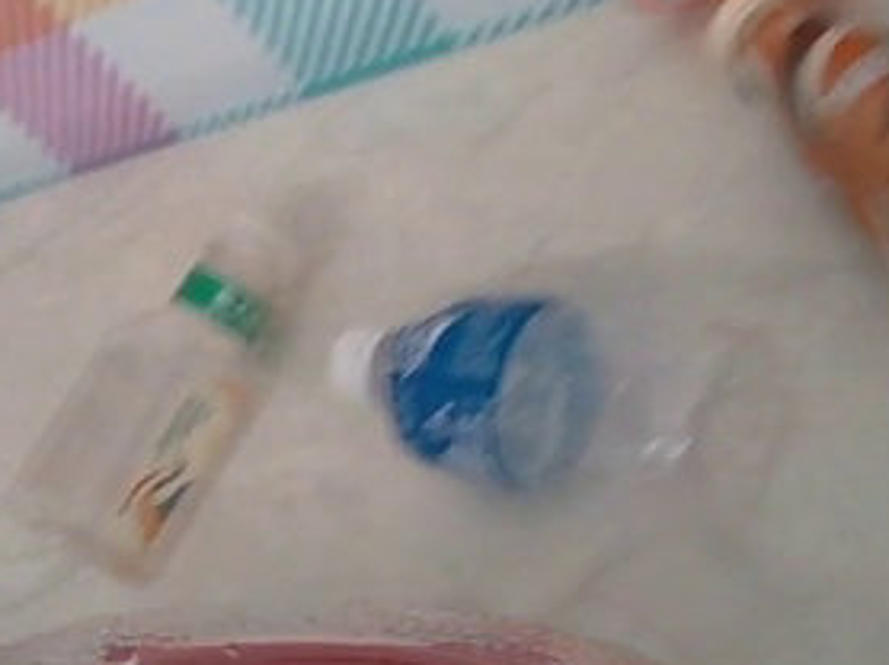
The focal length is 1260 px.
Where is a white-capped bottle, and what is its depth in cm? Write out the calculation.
Position in the image: (139, 445)
Edges: (75, 547), (267, 226)
Size in the image = sqrt((267 - 75)^2 + (547 - 226)^2) = 374 px
Real size ≈ 16.4 cm
Depth = focal length * real size / size in the image = 1260 * 16.4 / 374 = 55.3 cm
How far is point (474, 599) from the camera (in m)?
0.448
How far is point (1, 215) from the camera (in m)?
0.756
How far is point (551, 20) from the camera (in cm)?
54.3
